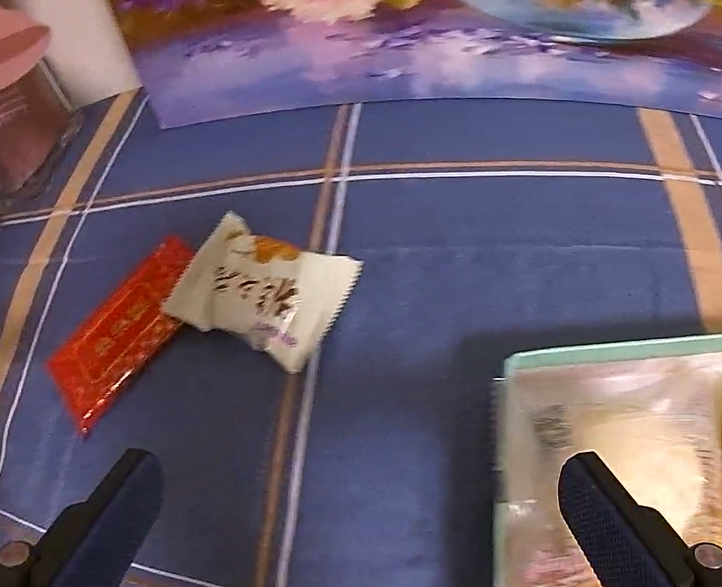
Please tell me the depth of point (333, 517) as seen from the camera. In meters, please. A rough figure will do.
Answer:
Seen from the camera, point (333, 517) lies at a depth of 0.18 m.
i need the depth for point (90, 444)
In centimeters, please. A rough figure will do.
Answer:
The z-distance from the camera to point (90, 444) is 22 cm.
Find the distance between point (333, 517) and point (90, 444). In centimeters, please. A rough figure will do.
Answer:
Going straight from point (333, 517) to point (90, 444) covers 14 cm.
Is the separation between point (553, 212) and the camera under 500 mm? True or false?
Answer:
True
